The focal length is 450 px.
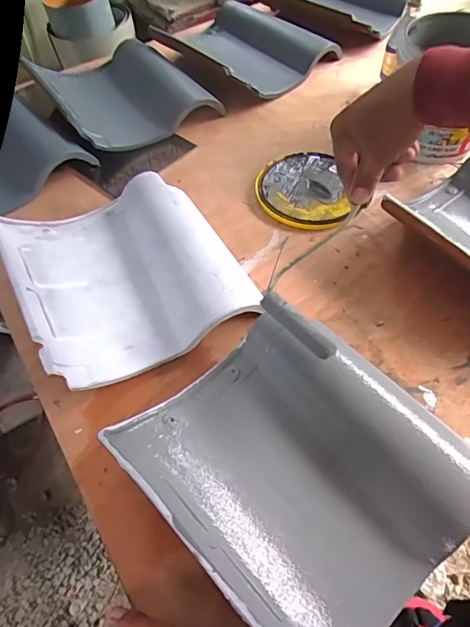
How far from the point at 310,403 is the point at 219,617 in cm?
24.4

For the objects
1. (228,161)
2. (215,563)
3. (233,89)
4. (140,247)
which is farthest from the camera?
(233,89)

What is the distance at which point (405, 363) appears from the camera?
0.60 metres

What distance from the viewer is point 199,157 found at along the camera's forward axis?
2.880 ft

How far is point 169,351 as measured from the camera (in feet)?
1.98

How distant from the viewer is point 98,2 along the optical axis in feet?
5.21

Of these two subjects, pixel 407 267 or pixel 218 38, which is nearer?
pixel 407 267

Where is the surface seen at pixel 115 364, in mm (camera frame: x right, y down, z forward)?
(-156, 67, 590)

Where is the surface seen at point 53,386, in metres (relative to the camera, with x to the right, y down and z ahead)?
(-0.240, 0.096, 0.595)

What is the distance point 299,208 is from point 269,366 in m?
0.32

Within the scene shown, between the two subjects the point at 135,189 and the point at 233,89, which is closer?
the point at 135,189

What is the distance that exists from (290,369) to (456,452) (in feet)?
0.67

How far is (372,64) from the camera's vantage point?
108.7 cm

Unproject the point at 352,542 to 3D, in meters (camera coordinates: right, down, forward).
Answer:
(0.124, 0.242, 0.477)

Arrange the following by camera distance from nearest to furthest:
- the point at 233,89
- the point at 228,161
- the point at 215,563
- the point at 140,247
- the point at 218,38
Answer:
the point at 215,563 → the point at 140,247 → the point at 228,161 → the point at 233,89 → the point at 218,38

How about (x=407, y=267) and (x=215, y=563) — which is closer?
(x=215, y=563)

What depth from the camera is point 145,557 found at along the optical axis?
0.48 m

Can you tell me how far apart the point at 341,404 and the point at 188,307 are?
0.787ft

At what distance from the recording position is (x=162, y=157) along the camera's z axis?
0.92m

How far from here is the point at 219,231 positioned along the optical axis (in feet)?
2.53

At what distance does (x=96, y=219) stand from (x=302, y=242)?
345 mm

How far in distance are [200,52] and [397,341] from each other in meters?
0.77

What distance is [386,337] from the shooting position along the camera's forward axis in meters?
0.63
